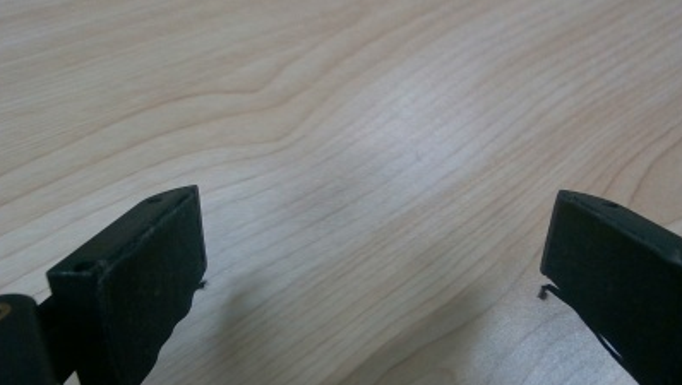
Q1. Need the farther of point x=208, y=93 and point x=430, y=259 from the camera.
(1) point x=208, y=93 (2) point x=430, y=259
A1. 1

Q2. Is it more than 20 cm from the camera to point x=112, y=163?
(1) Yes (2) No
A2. 2

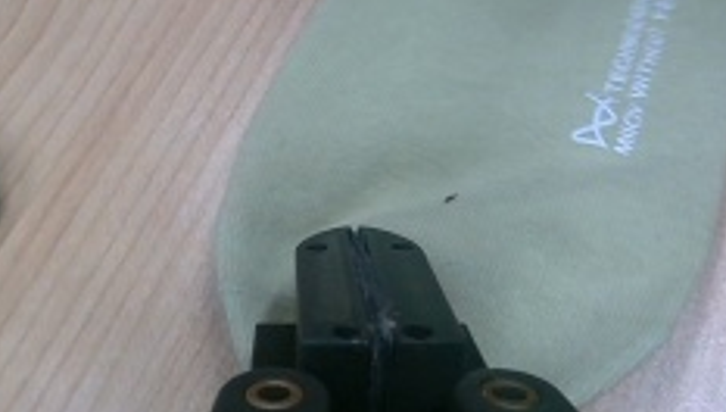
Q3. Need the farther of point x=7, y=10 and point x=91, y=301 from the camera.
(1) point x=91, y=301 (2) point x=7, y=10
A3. 2

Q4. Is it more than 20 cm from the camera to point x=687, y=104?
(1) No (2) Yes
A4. 1

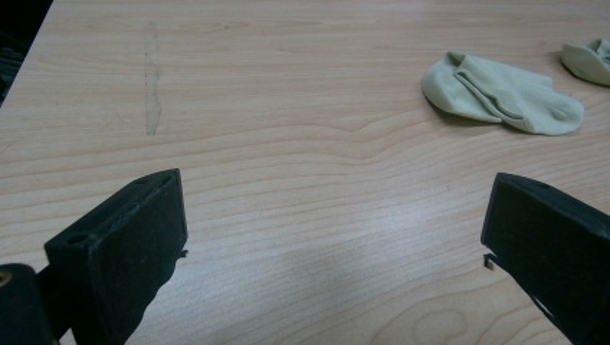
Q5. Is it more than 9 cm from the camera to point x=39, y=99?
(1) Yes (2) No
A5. 1

